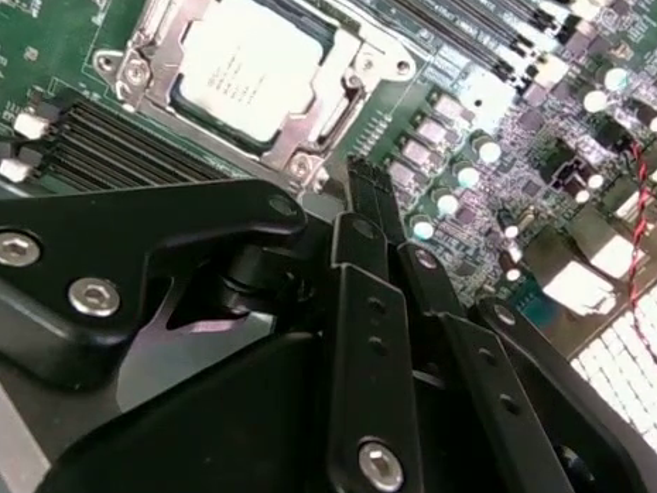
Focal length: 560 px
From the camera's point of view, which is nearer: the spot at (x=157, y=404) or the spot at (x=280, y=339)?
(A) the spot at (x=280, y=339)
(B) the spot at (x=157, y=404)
B
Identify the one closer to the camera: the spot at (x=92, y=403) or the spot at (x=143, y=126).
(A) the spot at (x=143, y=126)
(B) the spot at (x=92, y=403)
B
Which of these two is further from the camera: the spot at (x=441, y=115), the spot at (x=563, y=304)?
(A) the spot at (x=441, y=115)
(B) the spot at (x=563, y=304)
B
